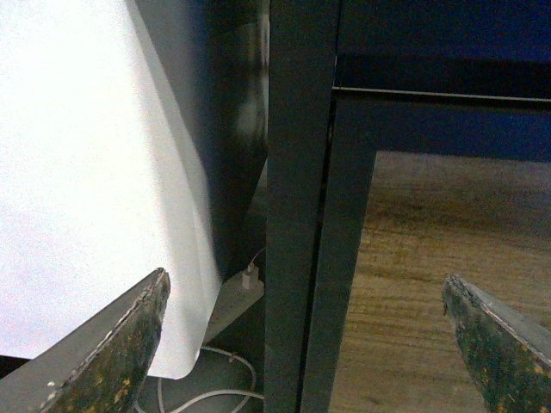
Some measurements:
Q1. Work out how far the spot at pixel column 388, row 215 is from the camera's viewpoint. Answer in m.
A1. 0.221m

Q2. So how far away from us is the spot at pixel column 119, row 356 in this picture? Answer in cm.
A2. 7.4cm

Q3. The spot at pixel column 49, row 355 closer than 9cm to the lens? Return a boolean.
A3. True

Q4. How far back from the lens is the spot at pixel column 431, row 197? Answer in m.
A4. 0.211m

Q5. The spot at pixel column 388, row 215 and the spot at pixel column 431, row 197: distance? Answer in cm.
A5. 2.8cm

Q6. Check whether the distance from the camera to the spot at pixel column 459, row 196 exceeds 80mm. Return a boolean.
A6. True

